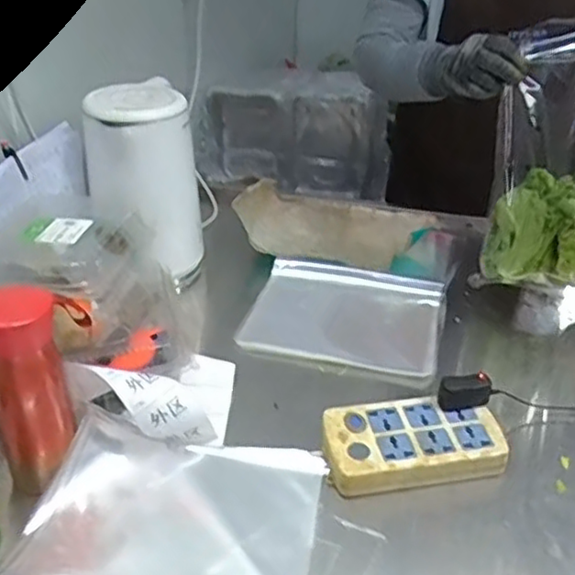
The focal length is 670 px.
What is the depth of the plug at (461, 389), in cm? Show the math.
Endpoints: (437, 397), (493, 389)
Real span: about 6.2 cm
Span in pixels = sqrt((493 - 437)^2 + (397 - 389)^2) = 57 px
Distance = focal length * real span / span in pixels = 670 * 6.2 / 57 = 72.9 cm
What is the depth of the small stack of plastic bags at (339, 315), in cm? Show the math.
Endpoints: (239, 326), (438, 360)
Real span: about 27.5 cm
Span in pixels = sqrt((438 - 239)^2 + (360 - 326)^2) = 202 px
Distance = focal length * real span / span in pixels = 670 * 27.5 / 202 = 91.2 cm
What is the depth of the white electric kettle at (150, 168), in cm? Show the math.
Endpoints: (153, 77), (179, 284)
Real span: about 29.1 cm
Span in pixels = sqrt((179 - 153)^2 + (284 - 77)^2) = 209 px
Distance = focal length * real span / span in pixels = 670 * 29.1 / 209 = 93.3 cm
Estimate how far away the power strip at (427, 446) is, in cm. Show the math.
Endpoints: (324, 454), (503, 432)
Real span: about 18.9 cm
Span in pixels = sqrt((503 - 324)^2 + (454 - 432)^2) = 180 px
Distance = focal length * real span / span in pixels = 670 * 18.9 / 180 = 70.3 cm
